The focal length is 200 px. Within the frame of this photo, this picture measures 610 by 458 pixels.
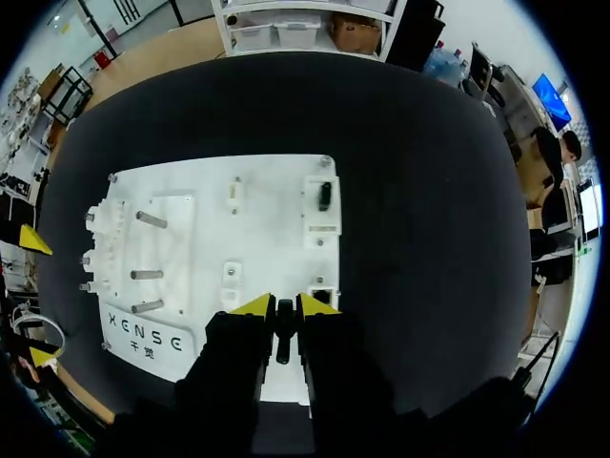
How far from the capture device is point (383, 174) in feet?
0.64

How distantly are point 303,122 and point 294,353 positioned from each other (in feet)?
0.78

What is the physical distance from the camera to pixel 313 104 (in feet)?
0.70

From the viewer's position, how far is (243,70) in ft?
0.77

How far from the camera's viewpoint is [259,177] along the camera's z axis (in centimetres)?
18.9

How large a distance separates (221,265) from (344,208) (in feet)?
0.41

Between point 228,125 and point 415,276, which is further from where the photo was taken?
point 228,125

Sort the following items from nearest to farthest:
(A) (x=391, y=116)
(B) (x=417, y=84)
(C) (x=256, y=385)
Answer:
(C) (x=256, y=385) < (A) (x=391, y=116) < (B) (x=417, y=84)

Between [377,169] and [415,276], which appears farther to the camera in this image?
[377,169]

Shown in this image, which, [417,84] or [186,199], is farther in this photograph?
[417,84]

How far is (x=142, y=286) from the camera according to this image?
6.39 inches

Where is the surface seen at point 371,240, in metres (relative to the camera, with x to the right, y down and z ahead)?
(0.073, 0.017, 0.179)

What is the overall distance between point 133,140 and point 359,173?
31.3 cm

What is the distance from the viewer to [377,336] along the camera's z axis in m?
0.16

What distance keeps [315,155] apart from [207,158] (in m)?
0.11

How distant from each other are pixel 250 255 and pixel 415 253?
0.16m

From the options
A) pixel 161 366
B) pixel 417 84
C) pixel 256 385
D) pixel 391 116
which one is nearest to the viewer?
pixel 256 385

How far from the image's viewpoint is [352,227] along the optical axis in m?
0.18

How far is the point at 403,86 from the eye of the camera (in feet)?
0.75

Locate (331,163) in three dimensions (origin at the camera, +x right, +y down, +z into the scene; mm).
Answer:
(37, -58, 189)

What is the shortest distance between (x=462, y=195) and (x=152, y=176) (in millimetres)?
385

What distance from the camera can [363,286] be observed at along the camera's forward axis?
170mm

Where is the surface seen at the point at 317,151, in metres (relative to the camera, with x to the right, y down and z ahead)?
(0.025, -0.074, 0.200)
